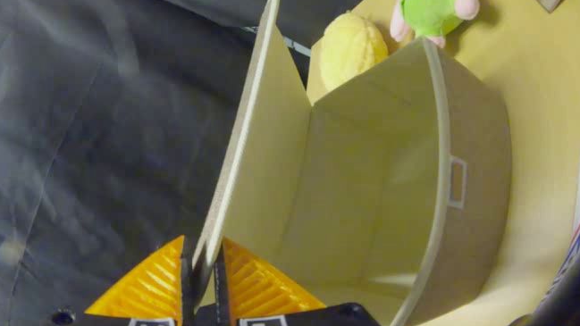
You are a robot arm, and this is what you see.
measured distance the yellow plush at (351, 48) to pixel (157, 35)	66.3 cm
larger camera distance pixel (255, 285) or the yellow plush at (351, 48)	the yellow plush at (351, 48)
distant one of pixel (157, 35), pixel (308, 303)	pixel (157, 35)
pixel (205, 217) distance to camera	78.2 cm
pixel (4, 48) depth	56.4 cm
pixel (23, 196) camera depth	57.8 cm
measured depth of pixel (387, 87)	30.6 cm
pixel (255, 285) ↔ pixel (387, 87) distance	27.8 cm
